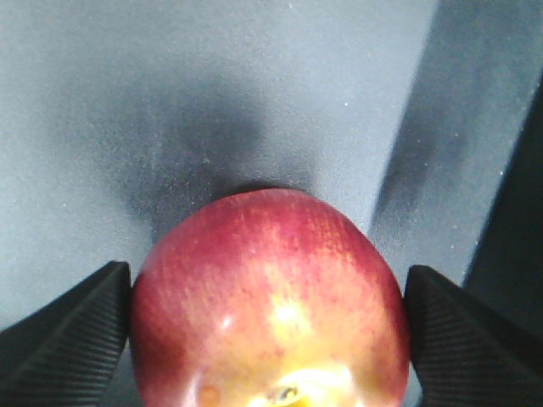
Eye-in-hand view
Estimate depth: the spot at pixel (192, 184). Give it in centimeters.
15.4 cm
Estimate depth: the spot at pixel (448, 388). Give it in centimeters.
9.6 cm
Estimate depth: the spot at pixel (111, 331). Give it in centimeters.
10.4 cm
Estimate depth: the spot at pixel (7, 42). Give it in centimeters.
13.2 cm
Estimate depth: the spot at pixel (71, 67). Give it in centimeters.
13.7 cm
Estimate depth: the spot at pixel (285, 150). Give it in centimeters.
15.5 cm
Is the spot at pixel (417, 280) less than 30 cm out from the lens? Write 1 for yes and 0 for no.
1
